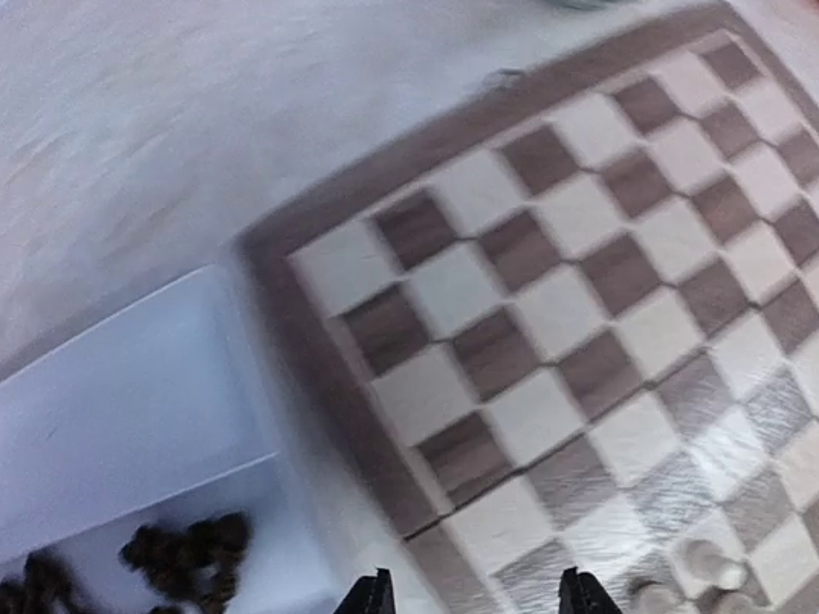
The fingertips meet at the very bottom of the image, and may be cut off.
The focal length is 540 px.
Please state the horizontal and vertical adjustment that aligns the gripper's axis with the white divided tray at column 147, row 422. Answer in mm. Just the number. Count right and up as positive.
[-156, -52]
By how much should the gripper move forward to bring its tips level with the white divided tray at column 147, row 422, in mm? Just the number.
122
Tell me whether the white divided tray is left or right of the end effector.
left
